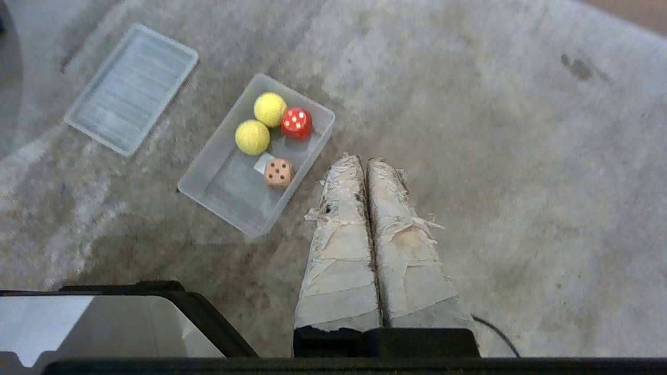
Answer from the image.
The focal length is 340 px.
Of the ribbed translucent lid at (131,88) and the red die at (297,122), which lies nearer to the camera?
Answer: the red die
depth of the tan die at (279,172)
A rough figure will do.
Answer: 62 centimetres
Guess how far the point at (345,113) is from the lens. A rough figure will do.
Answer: 70 centimetres
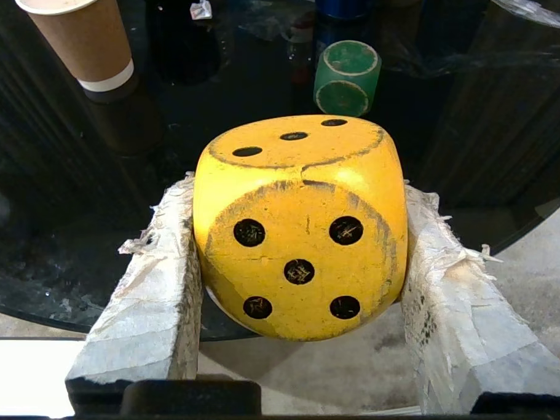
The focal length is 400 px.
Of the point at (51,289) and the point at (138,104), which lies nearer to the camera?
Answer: the point at (51,289)
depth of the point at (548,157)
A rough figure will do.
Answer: 34 centimetres
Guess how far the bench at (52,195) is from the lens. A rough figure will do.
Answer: 33 centimetres
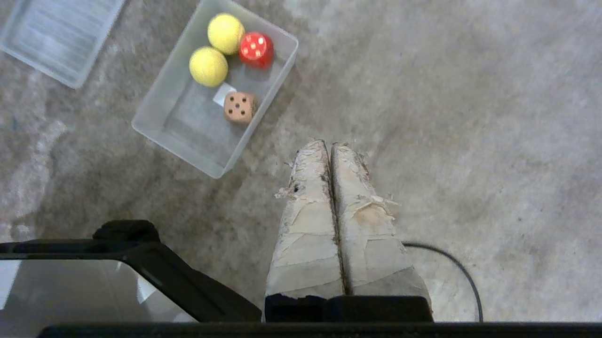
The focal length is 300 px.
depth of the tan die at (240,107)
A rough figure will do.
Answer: 52 centimetres
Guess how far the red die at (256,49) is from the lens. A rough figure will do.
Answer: 52 centimetres
